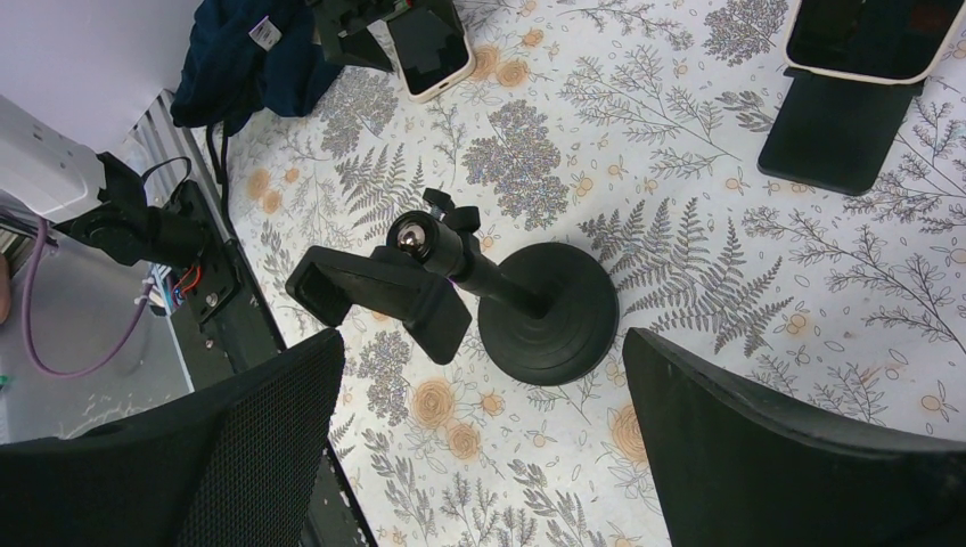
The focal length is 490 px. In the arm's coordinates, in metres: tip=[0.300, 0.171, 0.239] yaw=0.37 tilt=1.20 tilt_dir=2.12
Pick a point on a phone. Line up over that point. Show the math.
Phone: pixel (434, 50)
Spot straight below the gripper: (626, 387)
Offset right in the image ~ -0.157 m
Offset up in the image ~ 0.334 m
Image right, in the arm's axes = (cos(yaw), sin(yaw)) = (cos(0.37), sin(0.37)) = (0.932, 0.362)
Image up, in the arm's axes = (-sin(yaw), cos(yaw)) = (-0.362, 0.932)
Move = offset right * image right + offset up * image up = -0.157 * (0.932, 0.362) + 0.334 * (-0.362, 0.932) = (-0.267, 0.254) m
Goal = tip + move = (0.300, 0.171) + (-0.267, 0.254) = (0.033, 0.425) m
Length of the move = sqrt((-0.267)**2 + 0.254**2) = 0.369 m
Already lined up (within 0.02 m)? 0.369 >= 0.02, so no
